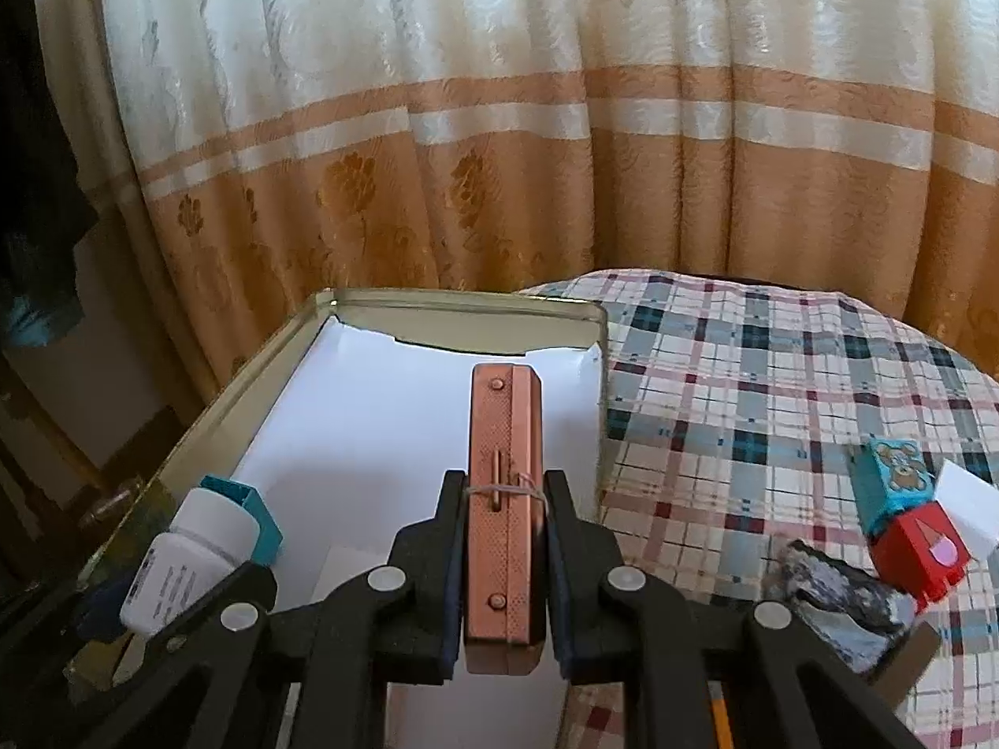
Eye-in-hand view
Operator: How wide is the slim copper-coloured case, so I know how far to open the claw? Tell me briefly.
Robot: Looks like 16 millimetres.
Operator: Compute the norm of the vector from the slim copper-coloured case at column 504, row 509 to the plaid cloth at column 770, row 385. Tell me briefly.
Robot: Looks like 250 millimetres.
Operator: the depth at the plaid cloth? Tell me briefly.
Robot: It's roughly 278 millimetres from the lens.
